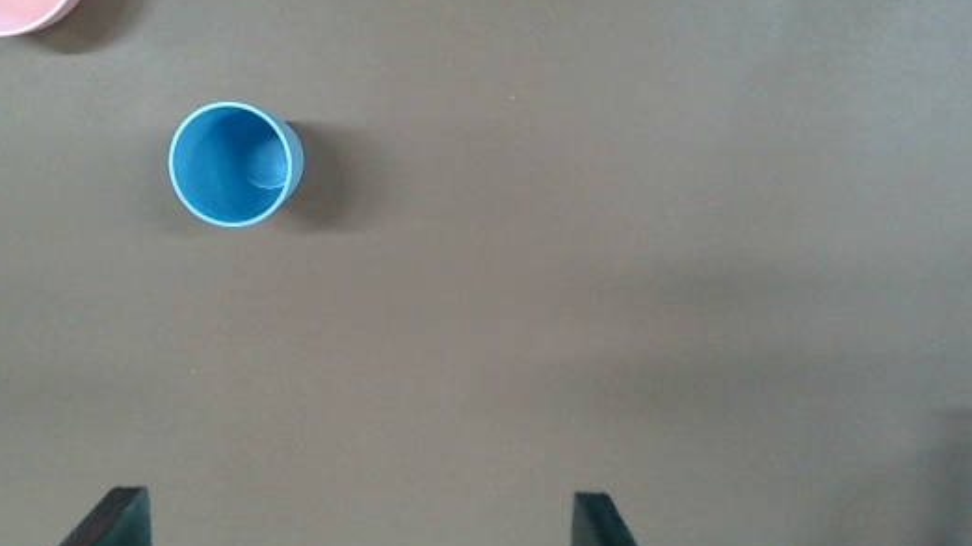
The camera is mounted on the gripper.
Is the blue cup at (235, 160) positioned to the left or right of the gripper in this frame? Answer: Left
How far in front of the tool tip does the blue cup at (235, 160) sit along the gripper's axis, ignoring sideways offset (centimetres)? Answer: ~39.7 centimetres
